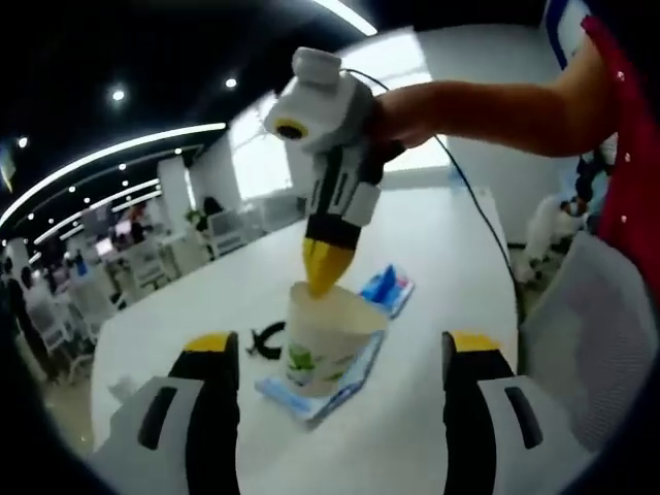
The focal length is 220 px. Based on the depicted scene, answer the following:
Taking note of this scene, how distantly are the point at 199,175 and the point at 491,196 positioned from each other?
6.28 meters

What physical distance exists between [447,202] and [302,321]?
4.191 ft

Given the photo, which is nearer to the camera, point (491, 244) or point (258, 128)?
point (491, 244)

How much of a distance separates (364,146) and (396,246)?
589mm

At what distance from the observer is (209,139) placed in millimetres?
4455

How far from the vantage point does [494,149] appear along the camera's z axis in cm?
162.8

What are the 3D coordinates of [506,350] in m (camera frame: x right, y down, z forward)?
(0.254, 0.164, 0.228)

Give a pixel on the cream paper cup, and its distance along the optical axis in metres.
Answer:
(327,340), 0.126 metres

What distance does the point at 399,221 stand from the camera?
994 mm

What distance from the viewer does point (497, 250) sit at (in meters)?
0.52

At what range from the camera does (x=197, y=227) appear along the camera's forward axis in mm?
2563

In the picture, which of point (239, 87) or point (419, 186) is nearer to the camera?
point (419, 186)

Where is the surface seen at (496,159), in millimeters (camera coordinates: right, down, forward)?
(1572, -825, 1658)

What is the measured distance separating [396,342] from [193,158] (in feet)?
21.76

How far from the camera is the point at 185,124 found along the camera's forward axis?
124.32 inches

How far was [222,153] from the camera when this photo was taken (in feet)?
14.00

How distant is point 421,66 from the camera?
171.4 centimetres

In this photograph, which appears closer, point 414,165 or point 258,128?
point 414,165
